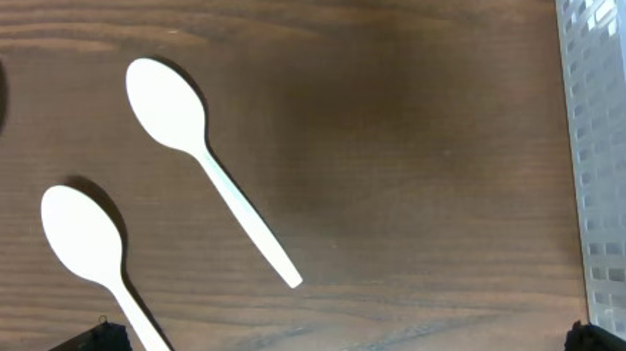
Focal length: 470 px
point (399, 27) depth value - 30.0 centimeters
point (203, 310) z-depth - 28.2 centimeters
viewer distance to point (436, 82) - 29.2 centimeters
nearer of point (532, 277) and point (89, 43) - point (532, 277)
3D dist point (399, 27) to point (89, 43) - 20.5 centimeters
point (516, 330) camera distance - 26.2 centimeters
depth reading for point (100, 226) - 29.2 centimeters
